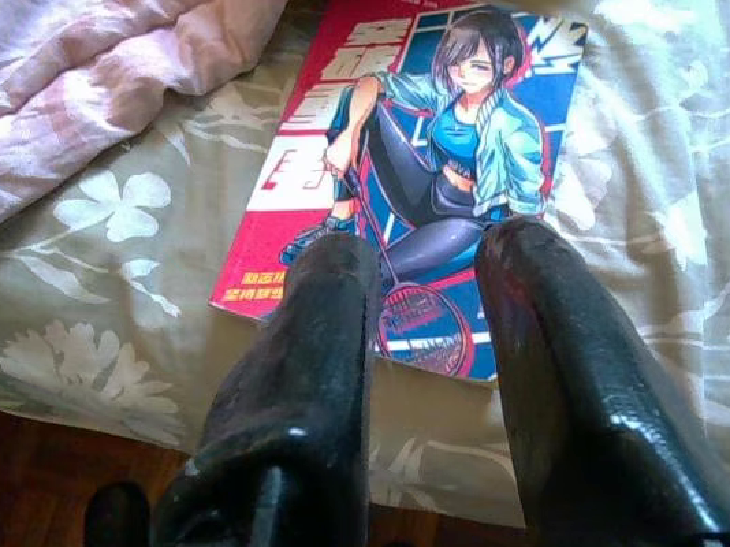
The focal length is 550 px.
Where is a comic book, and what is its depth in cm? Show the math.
Pixel: (420, 131)
Edge pixels: (277, 129), (543, 208)
Apparent size = sqrt((543 - 277)^2 + (208 - 129)^2) = 277 px
Physical size ≈ 14.5 cm
Depth = focal length * physical size / apparent size = 550 * 14.5 / 277 = 28.8 cm
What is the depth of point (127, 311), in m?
0.284
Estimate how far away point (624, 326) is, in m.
0.069
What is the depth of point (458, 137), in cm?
28.8
